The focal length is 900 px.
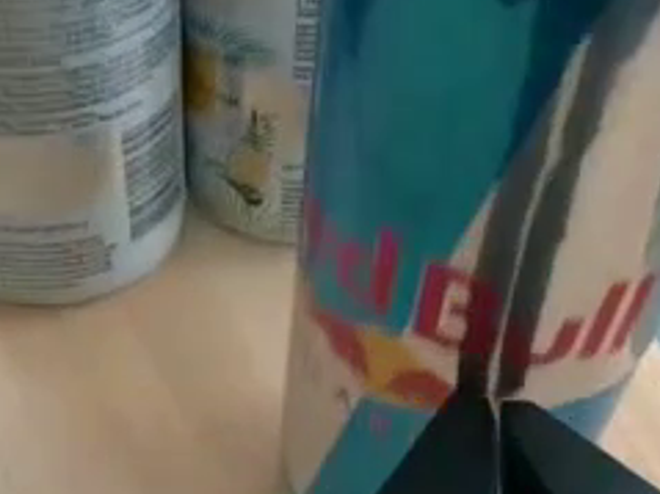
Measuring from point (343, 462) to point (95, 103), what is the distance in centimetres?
7.8

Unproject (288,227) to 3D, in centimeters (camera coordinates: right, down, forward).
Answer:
(-0.9, -0.4, 21.1)

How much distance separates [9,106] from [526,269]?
99 millimetres

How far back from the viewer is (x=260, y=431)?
0.180 metres

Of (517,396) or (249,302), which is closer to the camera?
(517,396)

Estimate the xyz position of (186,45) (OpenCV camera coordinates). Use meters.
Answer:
(-0.029, -0.041, 0.189)

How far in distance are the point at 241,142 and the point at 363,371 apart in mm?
85

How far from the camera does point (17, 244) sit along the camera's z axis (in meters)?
0.181

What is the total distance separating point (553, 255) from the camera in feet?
0.330

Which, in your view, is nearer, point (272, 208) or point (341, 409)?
point (341, 409)

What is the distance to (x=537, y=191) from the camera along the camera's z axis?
0.095m

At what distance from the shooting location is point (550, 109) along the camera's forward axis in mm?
89

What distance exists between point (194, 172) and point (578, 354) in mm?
121

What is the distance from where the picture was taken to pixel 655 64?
0.279ft

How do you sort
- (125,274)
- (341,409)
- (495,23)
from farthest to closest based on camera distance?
(125,274) > (341,409) > (495,23)

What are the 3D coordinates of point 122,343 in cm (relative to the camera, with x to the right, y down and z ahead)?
(-4.3, 2.0, 19.3)

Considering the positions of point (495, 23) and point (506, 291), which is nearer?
point (495, 23)

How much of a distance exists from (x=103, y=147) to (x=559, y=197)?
10.2 cm

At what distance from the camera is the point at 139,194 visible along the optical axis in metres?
0.187

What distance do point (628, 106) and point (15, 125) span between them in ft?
0.367

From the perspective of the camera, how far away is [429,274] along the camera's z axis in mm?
108

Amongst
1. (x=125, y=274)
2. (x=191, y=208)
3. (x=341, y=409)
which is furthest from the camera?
(x=191, y=208)

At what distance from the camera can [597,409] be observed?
0.405ft
